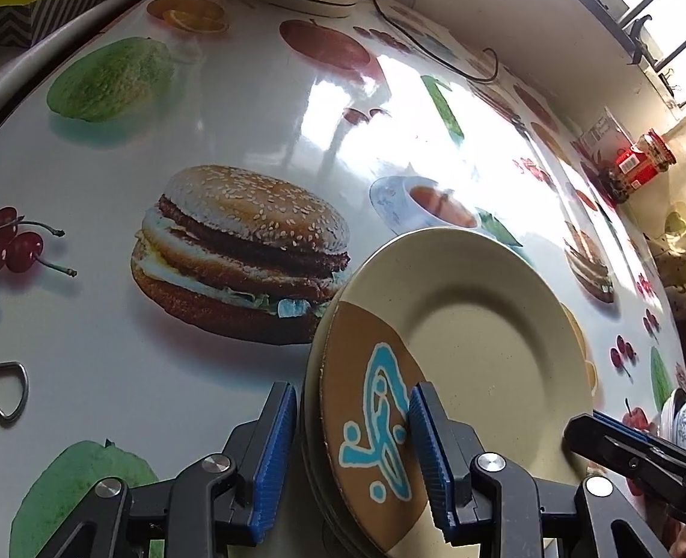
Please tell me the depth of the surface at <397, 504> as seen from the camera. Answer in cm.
10.0 cm.
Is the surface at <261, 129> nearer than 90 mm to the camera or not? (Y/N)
N.
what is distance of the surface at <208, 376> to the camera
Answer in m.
0.123 m.
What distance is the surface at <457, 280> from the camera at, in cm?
15.4 cm.
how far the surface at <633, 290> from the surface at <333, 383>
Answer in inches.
16.6 in.
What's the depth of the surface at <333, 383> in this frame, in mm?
107 mm.
